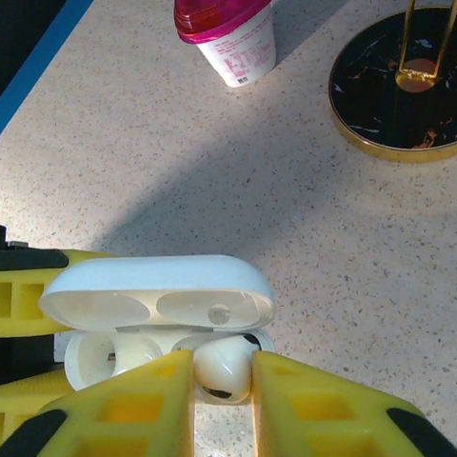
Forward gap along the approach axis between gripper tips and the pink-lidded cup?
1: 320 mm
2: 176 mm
1
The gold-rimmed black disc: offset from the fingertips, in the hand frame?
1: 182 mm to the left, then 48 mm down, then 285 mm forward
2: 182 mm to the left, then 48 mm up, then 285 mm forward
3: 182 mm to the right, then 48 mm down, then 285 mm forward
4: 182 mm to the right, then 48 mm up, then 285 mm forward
4
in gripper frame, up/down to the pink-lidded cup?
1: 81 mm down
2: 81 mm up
2
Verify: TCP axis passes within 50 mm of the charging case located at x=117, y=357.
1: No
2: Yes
2
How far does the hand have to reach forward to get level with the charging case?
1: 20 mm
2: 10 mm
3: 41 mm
2
